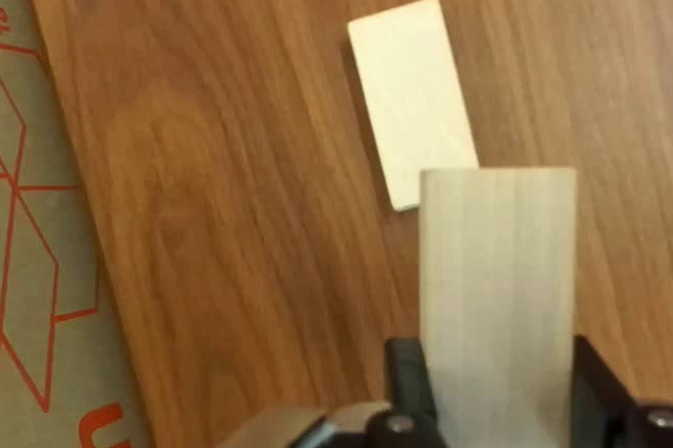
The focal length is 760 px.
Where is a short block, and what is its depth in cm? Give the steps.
Position in the image: (412, 98)
Edges: (368, 116), (463, 92)
Apparent size = √((463 − 368)² + (116 − 92)²) = 98 px
True size ≈ 3.0 cm
Distance from the camera = focal length × true size / apparent size = 760 × 3.0 / 98 = 23.3 cm
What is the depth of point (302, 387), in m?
0.267
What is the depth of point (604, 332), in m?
0.250
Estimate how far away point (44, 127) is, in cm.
28.0
